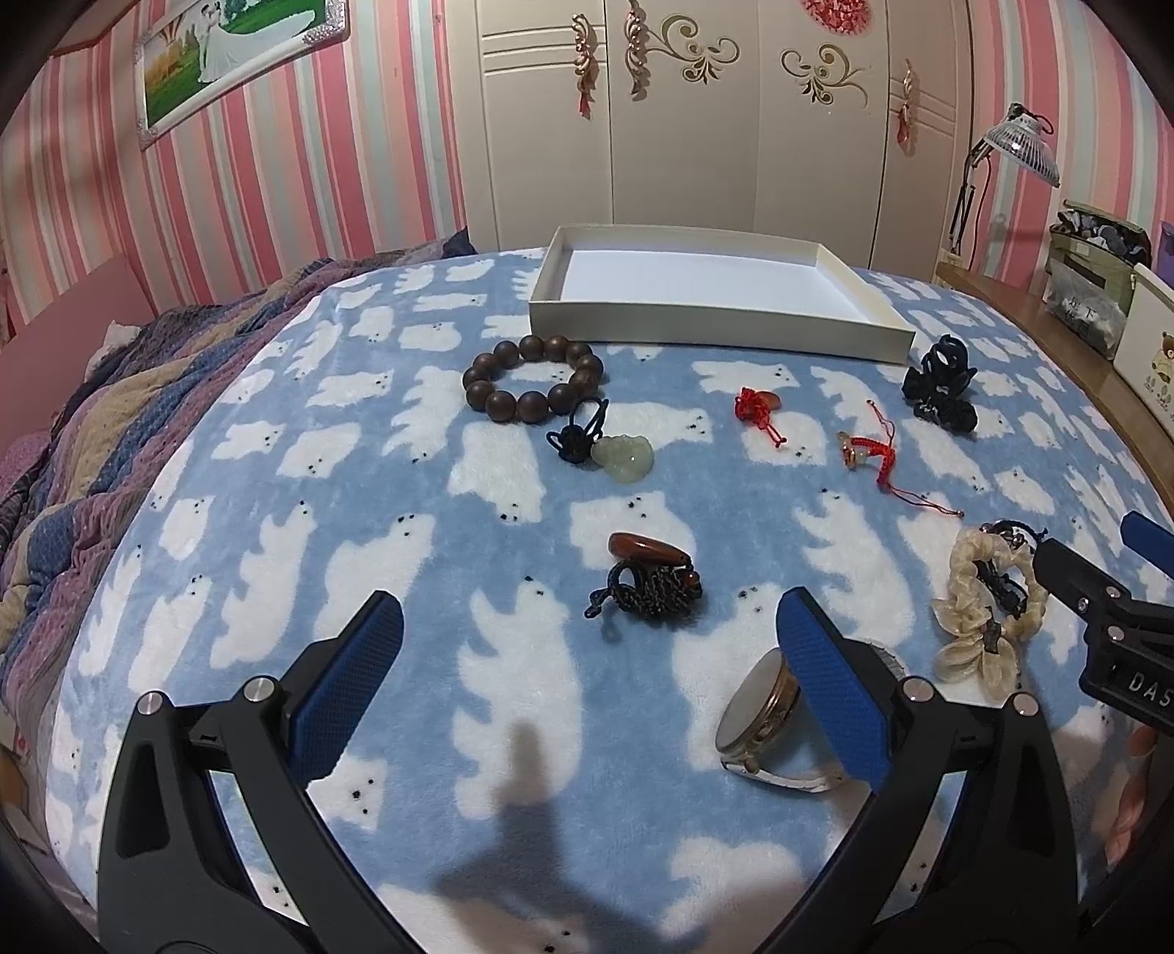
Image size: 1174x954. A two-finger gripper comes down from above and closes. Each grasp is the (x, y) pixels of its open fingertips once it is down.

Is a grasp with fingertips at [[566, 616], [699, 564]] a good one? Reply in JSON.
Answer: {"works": true}

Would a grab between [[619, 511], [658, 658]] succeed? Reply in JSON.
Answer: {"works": true}

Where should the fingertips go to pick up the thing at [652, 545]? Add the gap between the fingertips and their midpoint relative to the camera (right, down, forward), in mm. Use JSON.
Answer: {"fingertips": [[577, 571], [723, 587]], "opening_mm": 62, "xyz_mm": [27, 47, 185]}

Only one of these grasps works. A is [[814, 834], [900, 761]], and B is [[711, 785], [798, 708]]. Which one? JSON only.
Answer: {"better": "B", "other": "misses"}

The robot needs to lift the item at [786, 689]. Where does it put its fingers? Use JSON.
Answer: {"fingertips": [[695, 774], [797, 703]]}

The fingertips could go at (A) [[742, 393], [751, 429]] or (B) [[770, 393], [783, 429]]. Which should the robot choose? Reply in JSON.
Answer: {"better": "A", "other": "misses"}

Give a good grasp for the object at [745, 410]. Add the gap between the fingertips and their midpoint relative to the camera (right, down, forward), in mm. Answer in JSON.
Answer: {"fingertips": [[726, 432], [762, 388]], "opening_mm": 59, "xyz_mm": [99, -37, 267]}

